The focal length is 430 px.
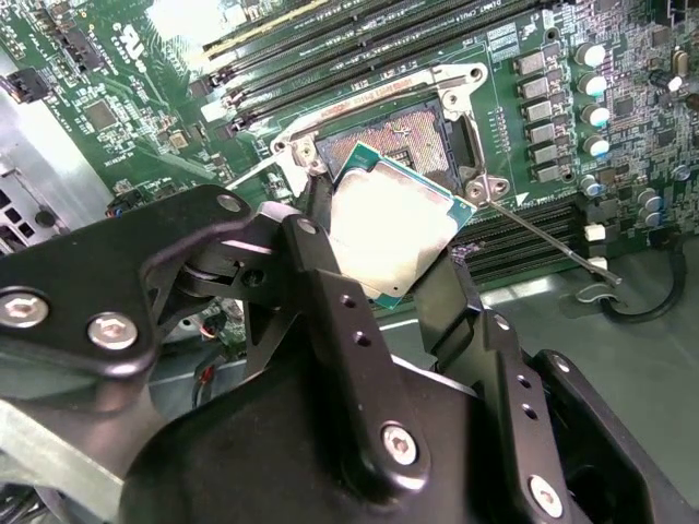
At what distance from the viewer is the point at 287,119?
199 millimetres

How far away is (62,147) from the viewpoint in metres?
0.228

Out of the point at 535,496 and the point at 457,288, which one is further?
the point at 457,288

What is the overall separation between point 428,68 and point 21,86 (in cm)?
17.4

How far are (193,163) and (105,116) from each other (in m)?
0.045

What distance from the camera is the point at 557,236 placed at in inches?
8.83

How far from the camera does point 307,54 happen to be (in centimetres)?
18.1

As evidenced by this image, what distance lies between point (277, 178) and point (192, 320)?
0.433 ft

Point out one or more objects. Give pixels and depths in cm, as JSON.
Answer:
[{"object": "cpu", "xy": [395, 228], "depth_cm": 14.5}]

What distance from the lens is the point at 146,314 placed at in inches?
2.61

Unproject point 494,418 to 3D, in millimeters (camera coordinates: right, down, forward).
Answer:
(28, 31, 83)

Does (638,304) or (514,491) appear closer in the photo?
(514,491)

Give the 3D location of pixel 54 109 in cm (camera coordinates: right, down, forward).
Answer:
(-14.0, -7.1, 20.3)

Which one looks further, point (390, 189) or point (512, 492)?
point (390, 189)

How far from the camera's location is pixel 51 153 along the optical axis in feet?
0.755

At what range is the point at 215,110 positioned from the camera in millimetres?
185

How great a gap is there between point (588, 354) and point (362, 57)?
16.9cm

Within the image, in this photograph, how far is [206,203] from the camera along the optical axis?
99 millimetres
